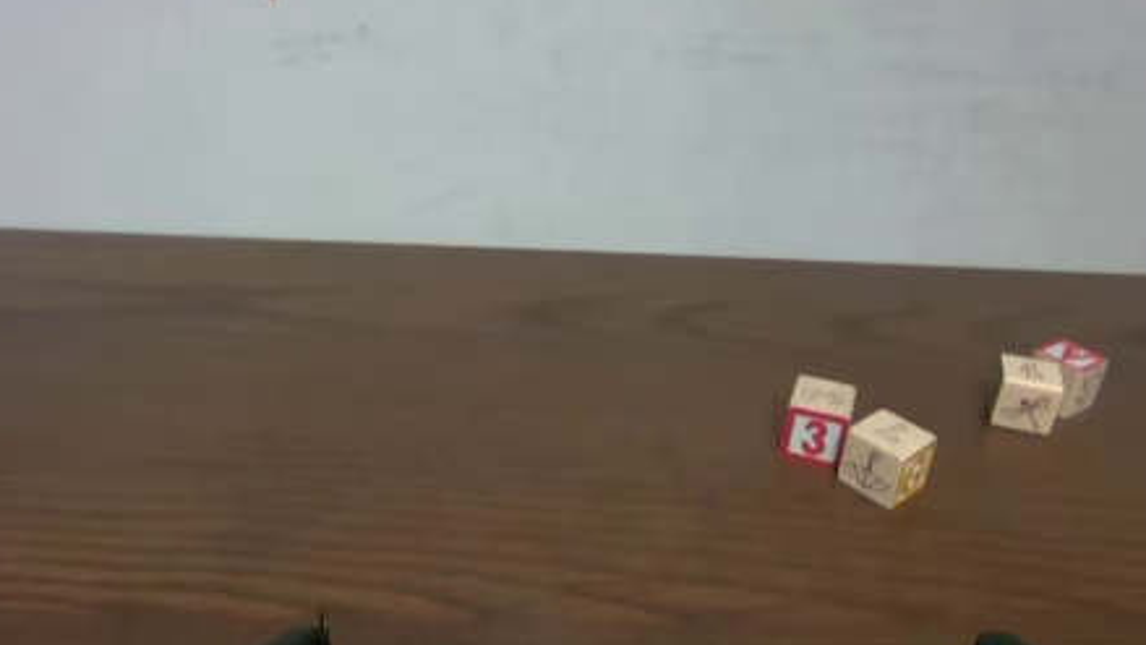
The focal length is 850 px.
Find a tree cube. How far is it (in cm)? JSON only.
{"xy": [886, 460], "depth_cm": 37.9}
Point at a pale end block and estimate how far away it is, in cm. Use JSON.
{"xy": [1029, 390], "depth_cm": 43.2}
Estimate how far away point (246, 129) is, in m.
0.563
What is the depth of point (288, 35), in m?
0.535
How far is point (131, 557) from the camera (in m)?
0.336
